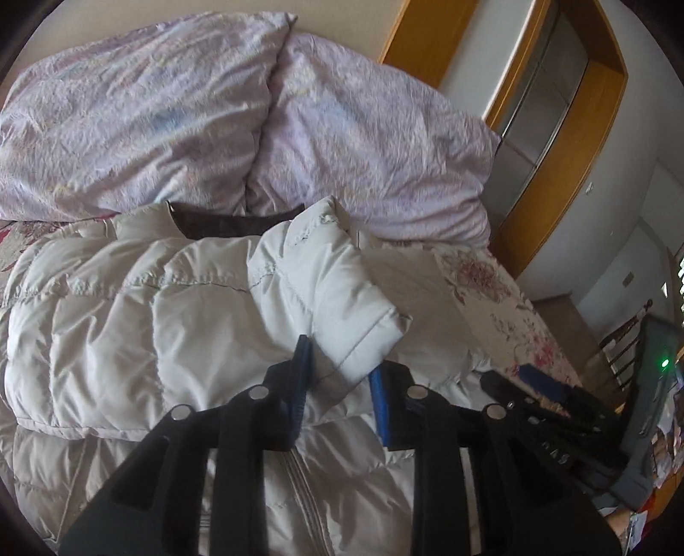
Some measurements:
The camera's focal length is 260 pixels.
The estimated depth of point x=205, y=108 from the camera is 0.268 m.
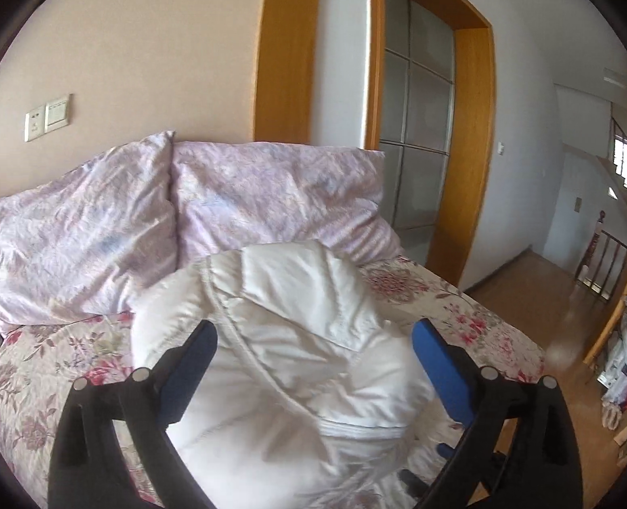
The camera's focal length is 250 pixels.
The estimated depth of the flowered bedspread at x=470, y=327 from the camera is 0.413 m.
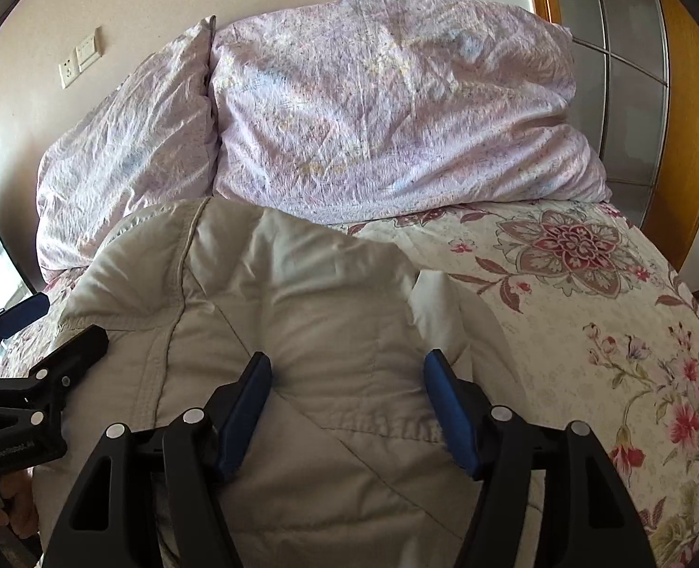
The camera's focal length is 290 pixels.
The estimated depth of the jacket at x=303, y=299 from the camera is 0.114 m.
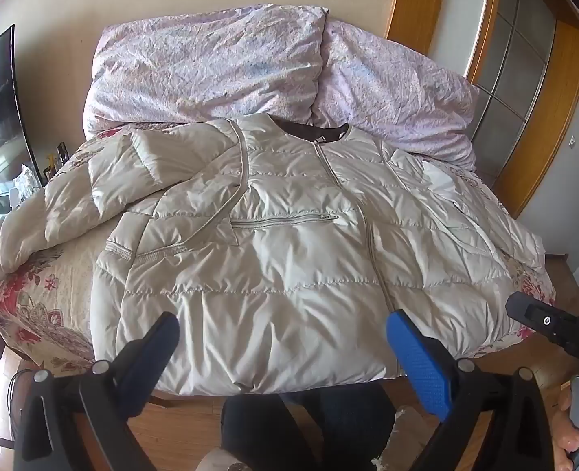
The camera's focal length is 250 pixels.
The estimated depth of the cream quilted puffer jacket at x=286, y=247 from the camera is 0.261 m.
